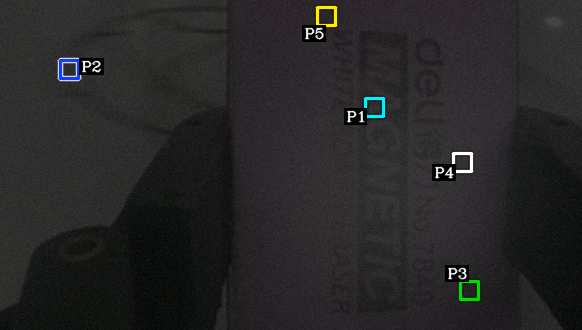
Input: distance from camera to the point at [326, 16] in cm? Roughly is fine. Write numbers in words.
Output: Nine centimetres.
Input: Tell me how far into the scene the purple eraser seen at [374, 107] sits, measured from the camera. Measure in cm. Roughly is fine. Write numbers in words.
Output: Nine centimetres.
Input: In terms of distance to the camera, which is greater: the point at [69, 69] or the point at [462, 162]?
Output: The point at [69, 69].
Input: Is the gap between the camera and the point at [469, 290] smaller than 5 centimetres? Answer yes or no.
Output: No.
